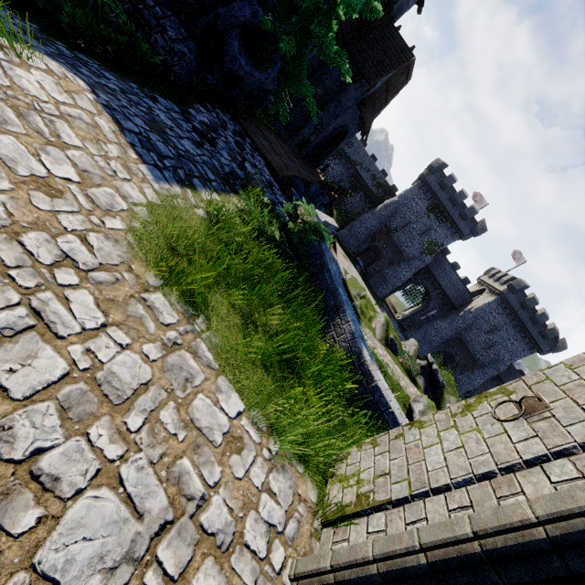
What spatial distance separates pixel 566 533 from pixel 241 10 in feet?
36.6

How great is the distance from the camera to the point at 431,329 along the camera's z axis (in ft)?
146

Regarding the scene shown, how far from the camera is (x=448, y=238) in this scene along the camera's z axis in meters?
41.5

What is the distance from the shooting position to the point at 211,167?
19.6ft

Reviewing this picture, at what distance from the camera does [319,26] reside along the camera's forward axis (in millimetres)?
9906

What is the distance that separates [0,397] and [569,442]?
366cm

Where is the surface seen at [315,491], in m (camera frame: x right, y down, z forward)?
(0.25, 2.13, 3.13)

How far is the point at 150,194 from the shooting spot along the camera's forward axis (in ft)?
12.2

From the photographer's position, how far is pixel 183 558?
1830 mm

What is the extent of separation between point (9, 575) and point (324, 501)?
2.61 m

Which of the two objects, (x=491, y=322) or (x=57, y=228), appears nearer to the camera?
(x=57, y=228)

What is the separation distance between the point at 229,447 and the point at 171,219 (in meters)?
2.82

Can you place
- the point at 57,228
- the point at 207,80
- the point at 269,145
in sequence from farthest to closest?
the point at 269,145 > the point at 207,80 > the point at 57,228

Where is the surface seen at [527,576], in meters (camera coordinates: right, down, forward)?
(1.34, 1.61, 1.66)

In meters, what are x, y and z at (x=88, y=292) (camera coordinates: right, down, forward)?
(-1.65, 0.00, 2.36)

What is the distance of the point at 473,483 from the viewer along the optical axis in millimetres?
2338

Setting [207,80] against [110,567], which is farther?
[207,80]

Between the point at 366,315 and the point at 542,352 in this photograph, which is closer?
the point at 366,315

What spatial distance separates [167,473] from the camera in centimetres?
204

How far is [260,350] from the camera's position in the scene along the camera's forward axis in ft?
11.6

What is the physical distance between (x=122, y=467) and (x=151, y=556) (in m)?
0.52

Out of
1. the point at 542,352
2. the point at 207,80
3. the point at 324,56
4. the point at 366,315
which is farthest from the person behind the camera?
the point at 542,352

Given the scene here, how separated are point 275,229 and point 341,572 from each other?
5.00 metres
